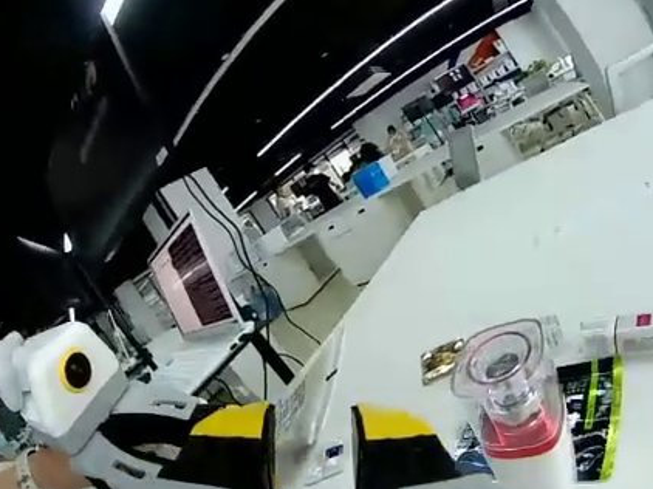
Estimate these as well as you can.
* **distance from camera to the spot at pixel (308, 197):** 17.2 feet
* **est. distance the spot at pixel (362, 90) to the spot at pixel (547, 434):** 20.3 feet
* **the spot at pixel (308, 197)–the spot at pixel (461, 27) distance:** 13.8 feet
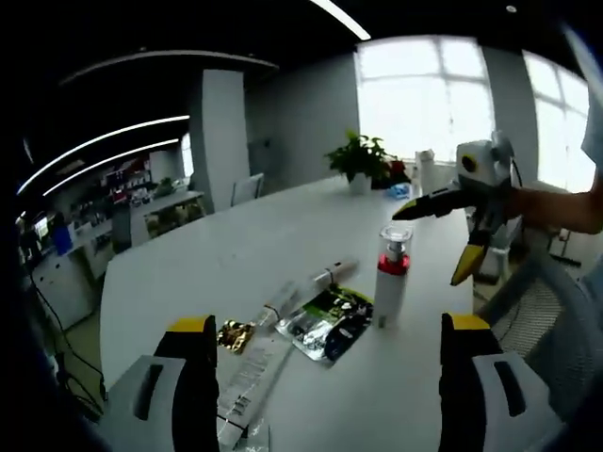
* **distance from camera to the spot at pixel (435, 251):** 1.6 feet
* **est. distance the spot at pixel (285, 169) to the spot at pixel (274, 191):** 1.6 feet
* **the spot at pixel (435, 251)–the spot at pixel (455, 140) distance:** 6.7 feet
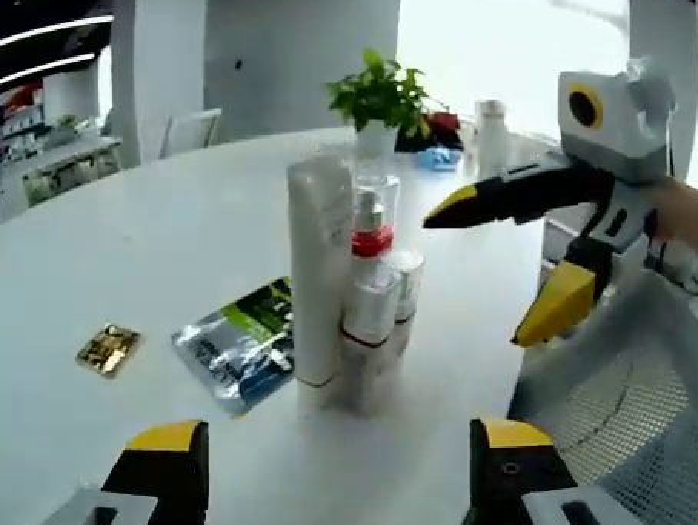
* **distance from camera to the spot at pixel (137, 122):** 6.6 feet
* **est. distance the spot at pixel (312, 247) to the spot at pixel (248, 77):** 10.5 feet
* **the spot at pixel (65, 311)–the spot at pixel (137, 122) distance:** 8.1 feet
